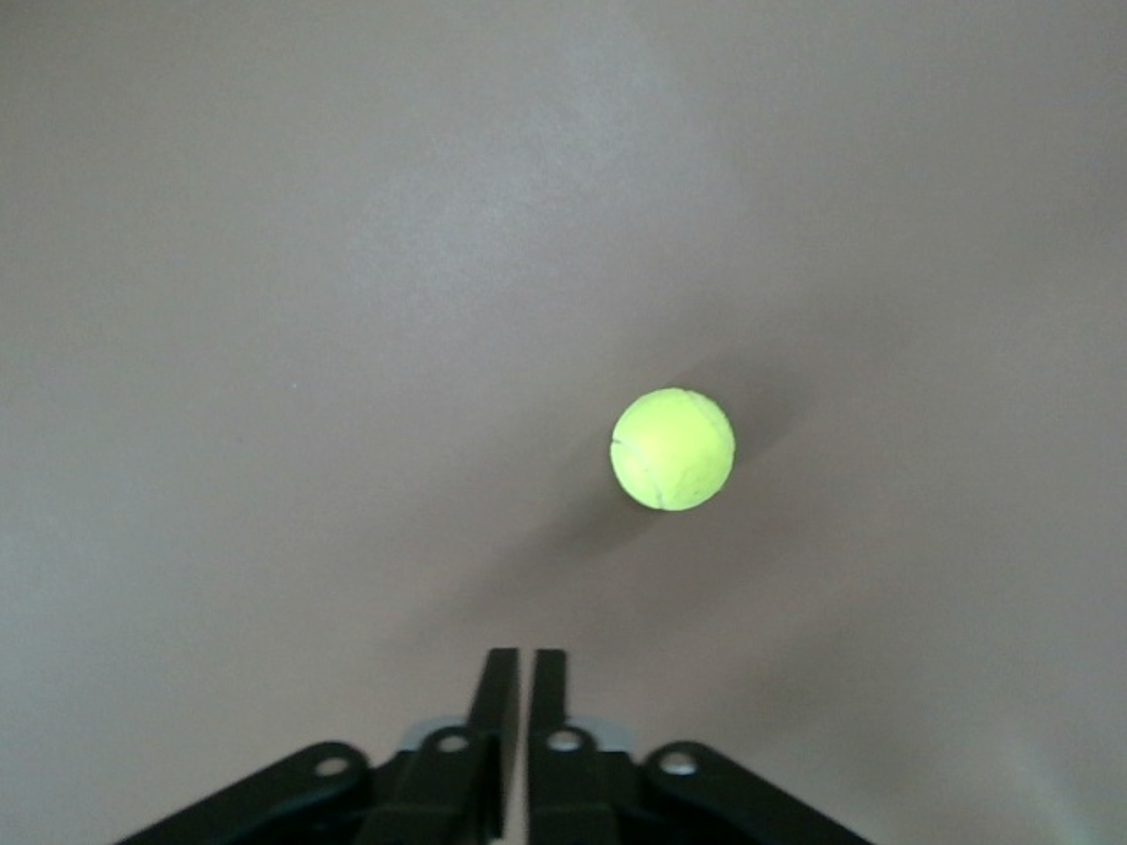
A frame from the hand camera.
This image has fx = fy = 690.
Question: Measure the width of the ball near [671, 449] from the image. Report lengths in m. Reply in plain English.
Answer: I'd estimate 0.066 m.

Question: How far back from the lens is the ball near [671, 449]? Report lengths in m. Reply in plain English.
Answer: Somewhere near 0.350 m.

